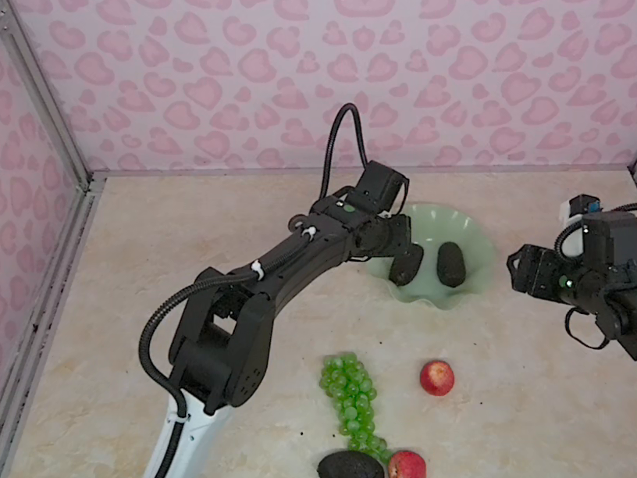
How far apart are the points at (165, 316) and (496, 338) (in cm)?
63.2
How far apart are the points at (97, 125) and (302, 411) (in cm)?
70.2
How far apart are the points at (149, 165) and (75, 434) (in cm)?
58.1
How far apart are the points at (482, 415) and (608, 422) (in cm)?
19.4
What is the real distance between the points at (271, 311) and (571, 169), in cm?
90.1
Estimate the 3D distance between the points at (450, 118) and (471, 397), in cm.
54.8
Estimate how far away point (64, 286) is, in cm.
108.5
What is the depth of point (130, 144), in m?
1.216
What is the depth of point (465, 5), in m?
0.993
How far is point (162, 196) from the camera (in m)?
1.202
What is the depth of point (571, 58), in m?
1.067
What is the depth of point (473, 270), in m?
1.037
